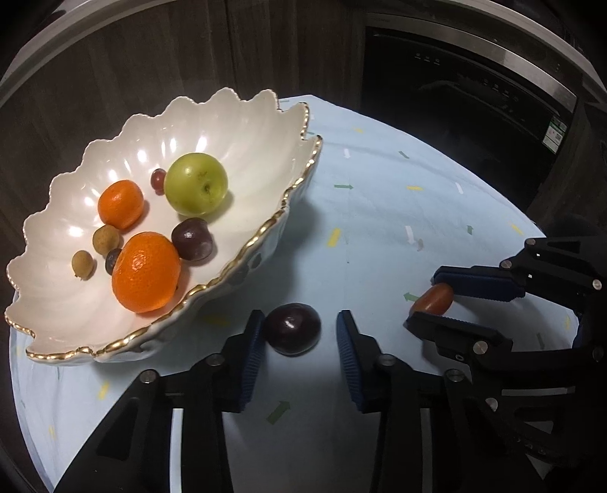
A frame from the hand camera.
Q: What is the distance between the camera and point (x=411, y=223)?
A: Approximately 162 mm.
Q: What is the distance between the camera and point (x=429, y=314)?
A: Approximately 104 mm.
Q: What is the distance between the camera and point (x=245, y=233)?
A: Approximately 149 mm.
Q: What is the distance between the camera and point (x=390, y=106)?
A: Approximately 554 mm.
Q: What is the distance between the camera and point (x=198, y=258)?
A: Approximately 137 mm.
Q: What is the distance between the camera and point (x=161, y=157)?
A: Approximately 211 mm.
